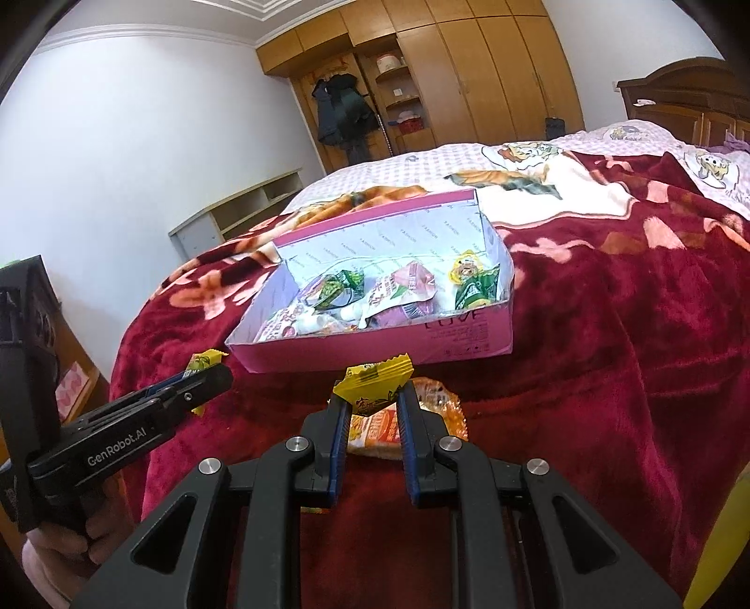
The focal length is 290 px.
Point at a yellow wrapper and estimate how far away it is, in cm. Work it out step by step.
Position in the image: (368, 388)
Endpoints: (339, 396), (408, 380)
Apparent span = √((408 − 339)² + (396 − 380)²) = 71 px
Physical span ≈ 2.6 cm
Depth = focal length × physical span ÷ apparent span = 290 × 2.6 ÷ 71 = 10.6 cm
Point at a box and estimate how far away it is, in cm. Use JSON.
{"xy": [441, 225], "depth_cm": 31.7}
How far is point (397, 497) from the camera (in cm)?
15.8
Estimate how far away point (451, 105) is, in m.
2.124
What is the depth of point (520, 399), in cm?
18.0
